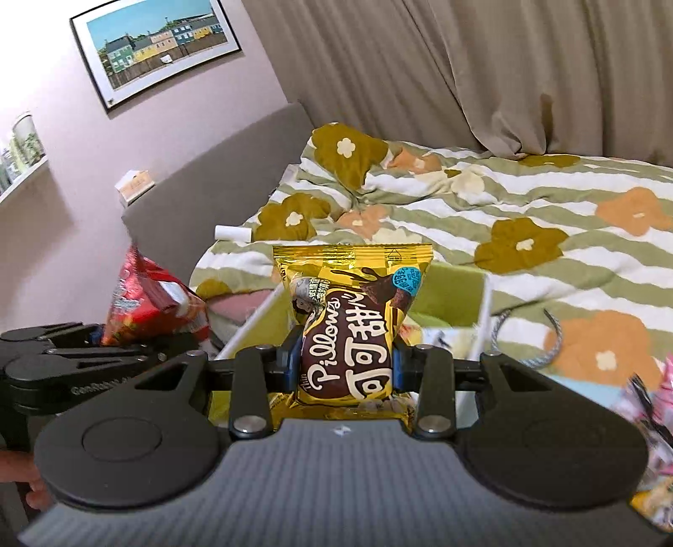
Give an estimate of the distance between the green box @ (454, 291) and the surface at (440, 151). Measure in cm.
109.4
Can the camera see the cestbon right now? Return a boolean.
false
